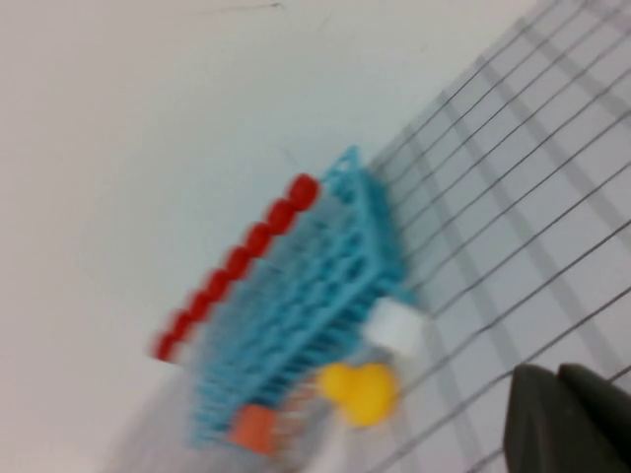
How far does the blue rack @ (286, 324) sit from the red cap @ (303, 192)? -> It's about 95 millimeters.
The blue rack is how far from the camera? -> Roughly 422 millimeters from the viewpoint.
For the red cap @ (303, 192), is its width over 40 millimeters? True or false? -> false
